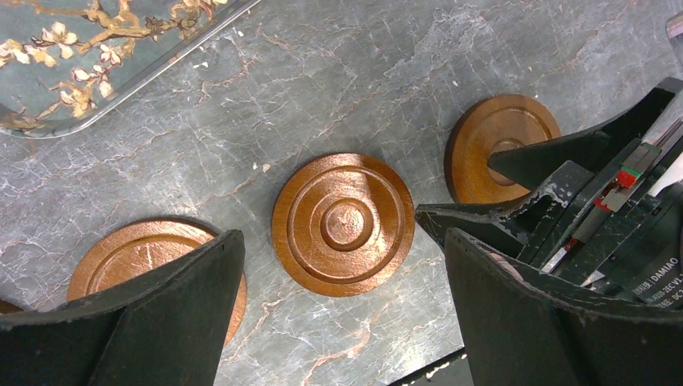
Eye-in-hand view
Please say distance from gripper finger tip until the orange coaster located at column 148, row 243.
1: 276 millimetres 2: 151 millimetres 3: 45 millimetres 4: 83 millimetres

2

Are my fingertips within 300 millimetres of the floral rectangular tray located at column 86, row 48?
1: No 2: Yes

2

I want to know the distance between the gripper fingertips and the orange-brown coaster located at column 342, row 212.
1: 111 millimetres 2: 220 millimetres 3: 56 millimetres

1

